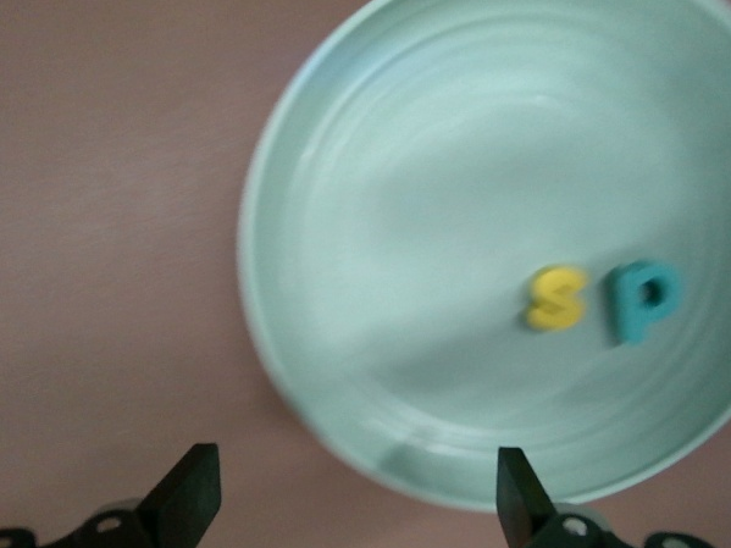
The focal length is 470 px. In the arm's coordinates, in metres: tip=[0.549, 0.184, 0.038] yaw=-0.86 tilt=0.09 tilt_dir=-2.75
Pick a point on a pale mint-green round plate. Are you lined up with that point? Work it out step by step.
Pale mint-green round plate: at (470, 139)
Going straight down, the gripper lands at: (368, 417)
Error right in the image: about 0.039 m
Error up in the image: about 0.109 m
Image right, in the arm's axes = (cos(yaw), sin(yaw)) = (cos(-0.86), sin(-0.86)) = (0.652, -0.758)
Image up, in the arm's axes = (-sin(yaw), cos(yaw)) = (0.758, 0.652)
Move = error right * image right + error up * image up = 0.039 * (0.652, -0.758) + 0.109 * (0.758, 0.652) = (0.108, 0.042) m
New position = tip + move = (0.549, 0.184) + (0.108, 0.042) = (0.657, 0.226) m
Distance to move = sqrt(0.108^2 + 0.042^2) = 0.116 m
Lined up (within 0.02 m)? 0.116 >= 0.02, so no
